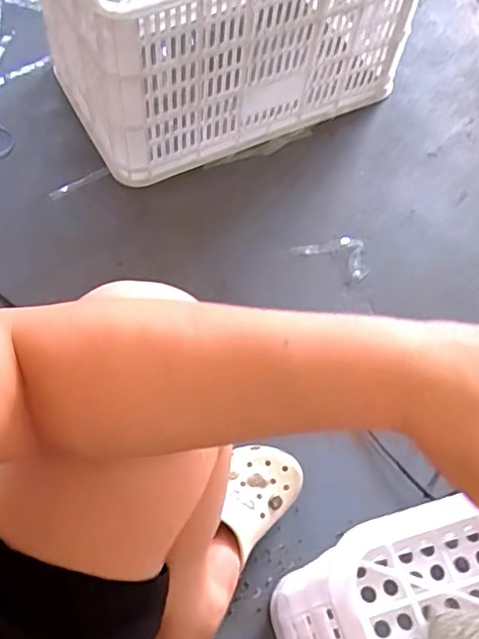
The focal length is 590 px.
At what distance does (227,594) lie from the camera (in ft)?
2.061

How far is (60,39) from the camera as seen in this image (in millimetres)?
1080

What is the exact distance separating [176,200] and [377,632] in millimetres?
855

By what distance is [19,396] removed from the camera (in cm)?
28.6

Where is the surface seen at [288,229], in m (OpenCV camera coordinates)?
(0.085, -0.163, 1.102)

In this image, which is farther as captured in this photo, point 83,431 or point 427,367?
point 83,431

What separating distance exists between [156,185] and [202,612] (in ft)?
2.523

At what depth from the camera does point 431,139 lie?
1.178 meters

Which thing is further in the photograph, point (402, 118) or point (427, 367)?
point (402, 118)

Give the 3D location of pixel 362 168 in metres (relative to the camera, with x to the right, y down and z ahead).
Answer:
(0.227, -0.282, 1.153)

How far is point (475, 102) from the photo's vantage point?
1223mm

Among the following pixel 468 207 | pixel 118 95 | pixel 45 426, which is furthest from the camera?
pixel 468 207

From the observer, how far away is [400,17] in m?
1.080

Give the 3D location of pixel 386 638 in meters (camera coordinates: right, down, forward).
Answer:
(0.108, 0.239, 0.441)

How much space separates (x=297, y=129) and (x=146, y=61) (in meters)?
0.379

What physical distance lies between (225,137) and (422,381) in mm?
915

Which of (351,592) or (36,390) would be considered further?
(351,592)

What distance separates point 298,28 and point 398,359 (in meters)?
0.864

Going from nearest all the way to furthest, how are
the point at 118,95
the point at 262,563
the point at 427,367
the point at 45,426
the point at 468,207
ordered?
the point at 427,367, the point at 45,426, the point at 262,563, the point at 118,95, the point at 468,207

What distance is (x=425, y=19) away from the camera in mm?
1388

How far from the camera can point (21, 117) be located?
3.720 feet

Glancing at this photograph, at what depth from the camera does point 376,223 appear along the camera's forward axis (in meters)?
1.073

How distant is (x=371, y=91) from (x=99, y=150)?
53.5 cm
